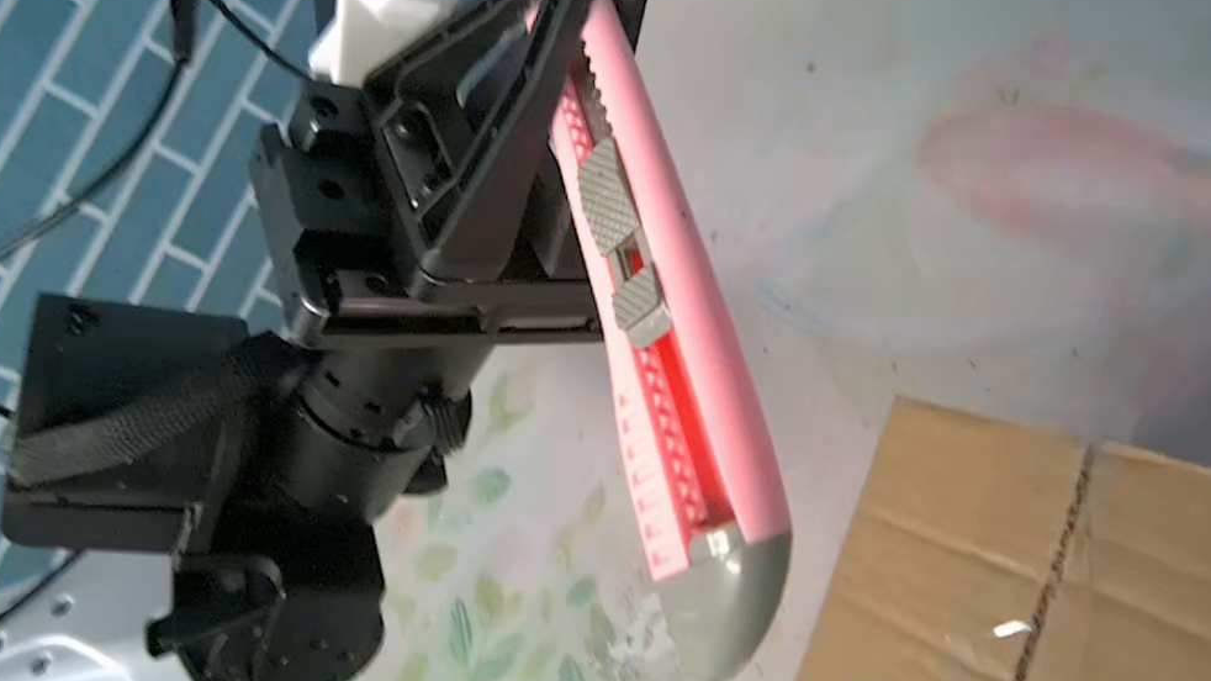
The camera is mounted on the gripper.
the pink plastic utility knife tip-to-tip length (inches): 5.2
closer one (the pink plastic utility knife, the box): pink plastic utility knife
